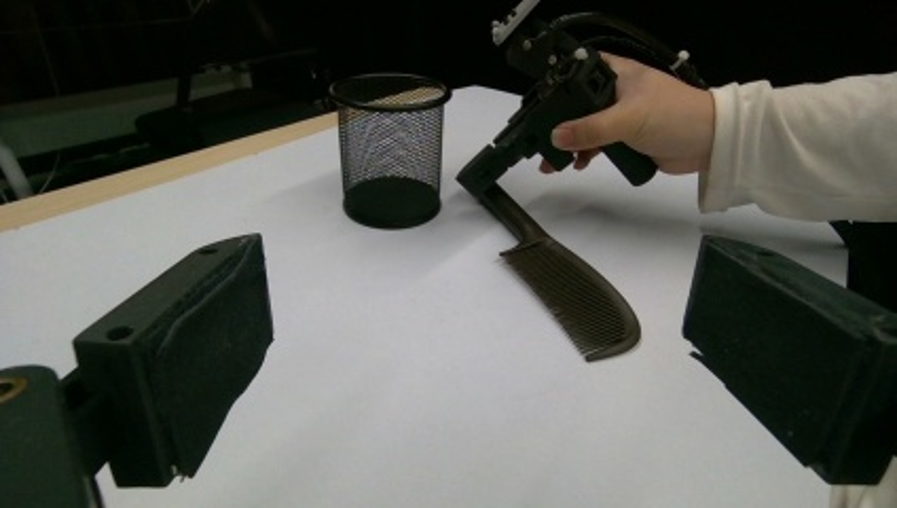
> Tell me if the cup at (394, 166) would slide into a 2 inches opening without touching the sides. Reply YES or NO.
NO.
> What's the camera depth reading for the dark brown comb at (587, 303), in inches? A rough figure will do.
Approx. 12 inches.
